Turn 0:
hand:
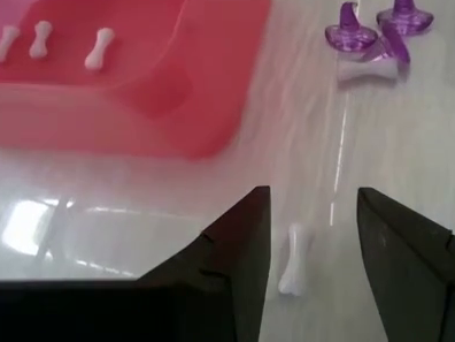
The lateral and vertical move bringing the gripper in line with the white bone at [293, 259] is 1 centimeter to the left and 3 centimeters down.
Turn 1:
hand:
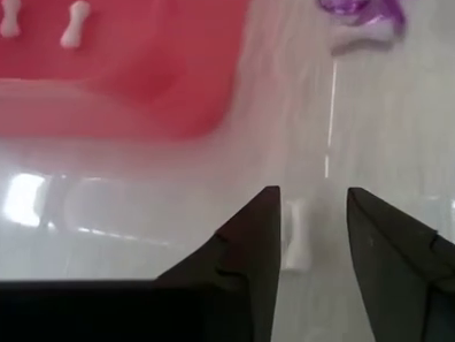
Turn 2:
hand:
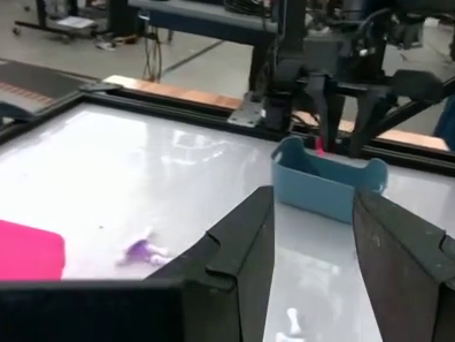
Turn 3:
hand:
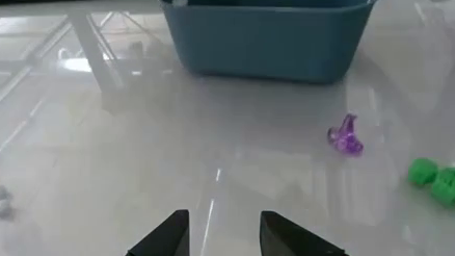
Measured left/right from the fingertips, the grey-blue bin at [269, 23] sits 4 centimeters to the right.
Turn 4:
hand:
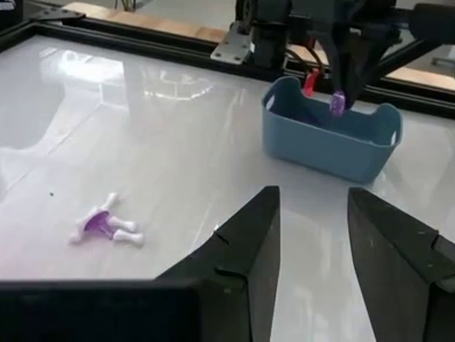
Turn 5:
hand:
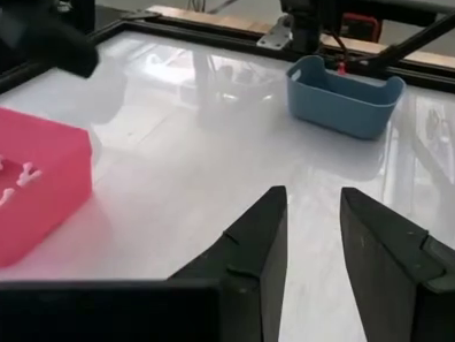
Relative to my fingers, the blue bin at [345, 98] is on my right.
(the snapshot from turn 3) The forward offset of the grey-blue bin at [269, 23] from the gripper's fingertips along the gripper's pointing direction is 14 centimeters.
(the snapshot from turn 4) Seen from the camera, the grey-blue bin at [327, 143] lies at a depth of 39 centimeters.
